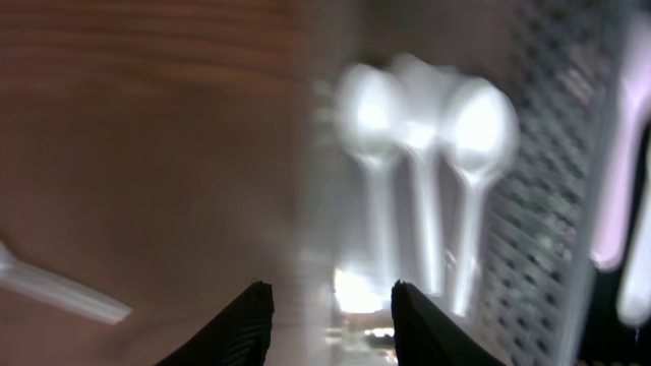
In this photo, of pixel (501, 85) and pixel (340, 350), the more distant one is pixel (340, 350).
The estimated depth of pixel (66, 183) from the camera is 25.9cm.
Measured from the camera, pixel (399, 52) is 22.1cm away.
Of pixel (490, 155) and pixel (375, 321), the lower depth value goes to pixel (490, 155).
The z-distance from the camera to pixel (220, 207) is 25.3cm.
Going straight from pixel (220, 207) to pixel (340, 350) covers 15.1cm.
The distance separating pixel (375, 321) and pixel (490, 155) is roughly 15.4cm.
